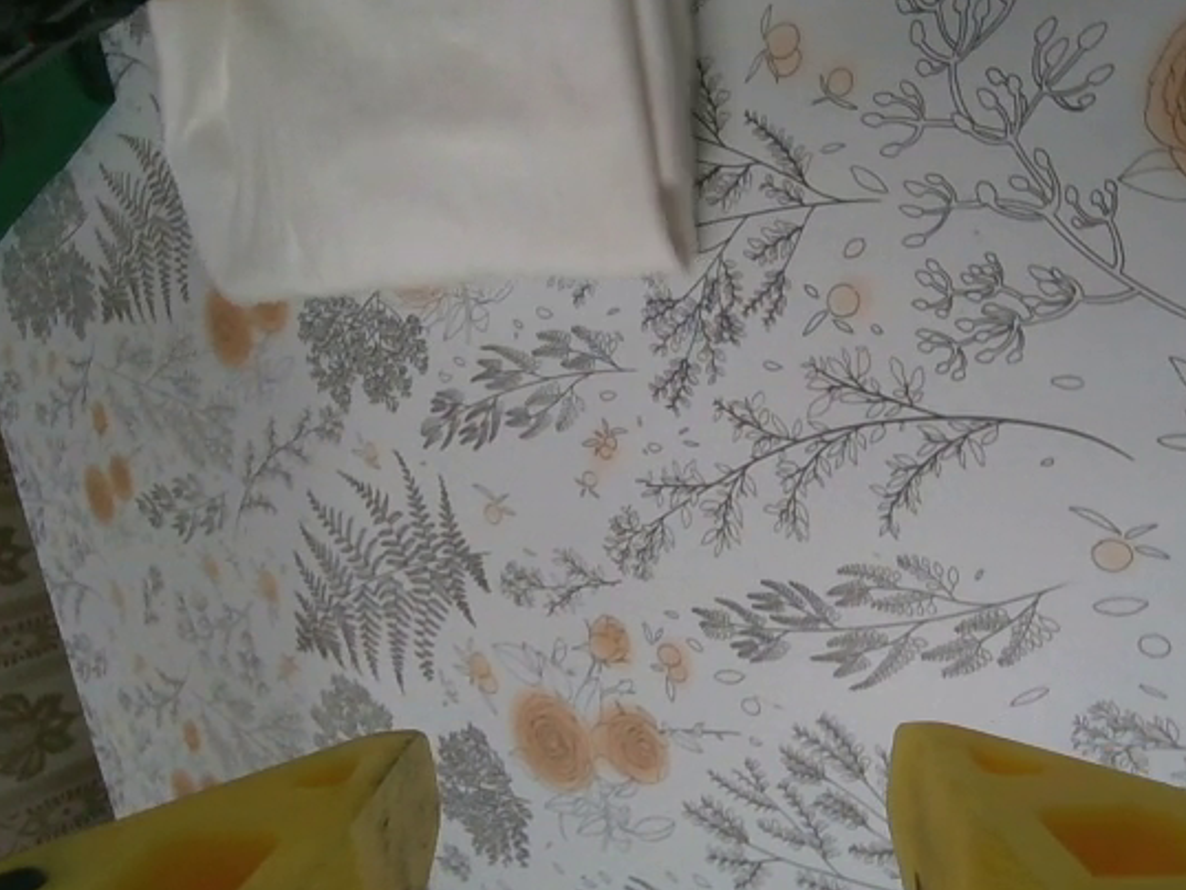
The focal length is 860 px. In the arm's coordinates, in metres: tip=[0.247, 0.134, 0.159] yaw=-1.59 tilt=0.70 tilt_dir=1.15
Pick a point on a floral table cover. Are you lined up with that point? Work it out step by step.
Floral table cover: at (971, 439)
Where the gripper would land if lowered vertically: (1025, 492)
Error right in the image ~ -0.014 m
Error up in the image ~ 0.012 m
Image right, in the arm's axes = (cos(yaw), sin(yaw)) = (cos(-1.59), sin(-1.59)) = (-0.019, -1.000)
Image up, in the arm's axes = (-sin(yaw), cos(yaw)) = (1.000, -0.019)
Move = error right * image right + error up * image up = -0.014 * (-0.019, -1.000) + 0.012 * (1.000, -0.019) = (0.012, 0.014) m
Goal = tip + move = (0.247, 0.134) + (0.012, 0.014) = (0.259, 0.148) m
Distance to move = sqrt(0.012**2 + 0.014**2) = 0.018 m
Lined up (within 0.02 m)? 0.018 < 0.02, so yes
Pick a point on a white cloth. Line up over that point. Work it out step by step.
White cloth: at (413, 95)
Where the gripper would land if lowered vertically: (1025, 492)
Error right in the image ~ -0.179 m
Error up in the image ~ 0.110 m
Image right, in the arm's axes = (cos(yaw), sin(yaw)) = (cos(-1.59), sin(-1.59)) = (-0.019, -1.000)
Image up, in the arm's axes = (-sin(yaw), cos(yaw)) = (1.000, -0.019)
Move = error right * image right + error up * image up = -0.179 * (-0.019, -1.000) + 0.110 * (1.000, -0.019) = (0.113, 0.177) m
Goal = tip + move = (0.247, 0.134) + (0.113, 0.177) = (0.360, 0.311) m
Distance to move = sqrt(0.113**2 + 0.177**2) = 0.210 m
Lined up already (within 0.02 m)? 0.210 >= 0.02, so no
